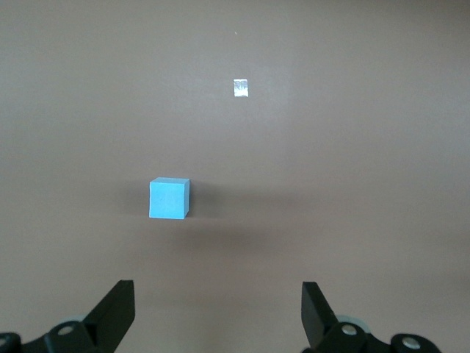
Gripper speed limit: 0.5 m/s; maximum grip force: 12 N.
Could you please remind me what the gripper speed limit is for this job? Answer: 0.5 m/s
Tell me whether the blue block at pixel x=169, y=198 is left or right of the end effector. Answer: left
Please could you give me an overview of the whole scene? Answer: A light blue block rests on a plain, greyish-brown surface, with soft shadows around it. A small, shiny, pale patch lies farther away, and two black gripper fingers reach in from the bottom corners. The rest of the surface is empty.
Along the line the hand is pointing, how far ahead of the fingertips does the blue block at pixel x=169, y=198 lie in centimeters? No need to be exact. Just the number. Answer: 31
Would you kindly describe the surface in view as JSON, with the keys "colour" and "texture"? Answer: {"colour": "greyish brown", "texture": "smooth"}
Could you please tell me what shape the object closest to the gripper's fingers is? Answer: It is shaped like a cube.
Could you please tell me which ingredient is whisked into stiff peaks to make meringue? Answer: Egg whites
